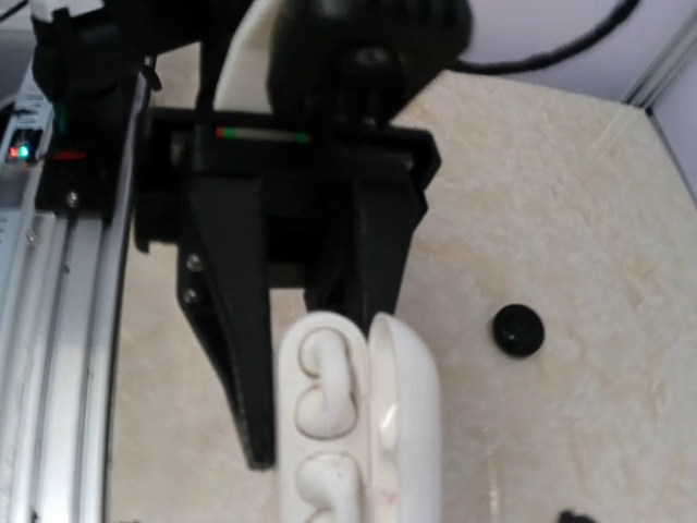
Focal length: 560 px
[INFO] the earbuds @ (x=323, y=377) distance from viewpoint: 5.1 inches
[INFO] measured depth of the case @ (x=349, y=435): 5.2 inches
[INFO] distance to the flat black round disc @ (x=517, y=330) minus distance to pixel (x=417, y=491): 14.1 inches
